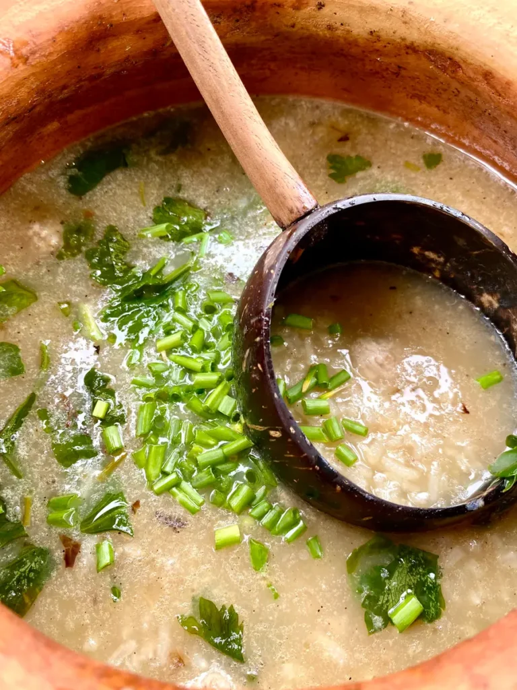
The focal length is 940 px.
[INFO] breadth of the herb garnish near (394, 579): 3.5 cm
